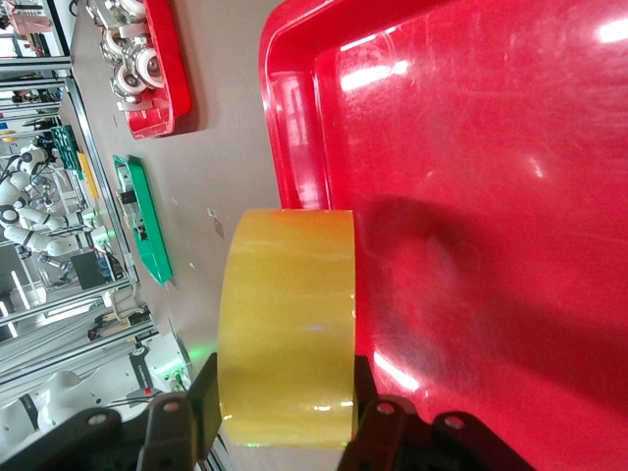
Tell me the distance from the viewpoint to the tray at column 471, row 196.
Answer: The camera is 17.7cm from the tray at column 471, row 196.
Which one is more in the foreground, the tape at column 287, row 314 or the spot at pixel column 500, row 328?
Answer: The tape at column 287, row 314 is nearer the lens.
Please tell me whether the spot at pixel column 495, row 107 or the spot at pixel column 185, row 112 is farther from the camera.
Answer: The spot at pixel column 185, row 112, it's more distant.
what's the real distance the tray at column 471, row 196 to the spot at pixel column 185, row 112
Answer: About 39.7cm, straight-line.
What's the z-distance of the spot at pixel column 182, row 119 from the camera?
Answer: Roughly 51.6cm.
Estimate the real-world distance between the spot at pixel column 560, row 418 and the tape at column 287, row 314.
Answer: The distance is about 14.2cm.
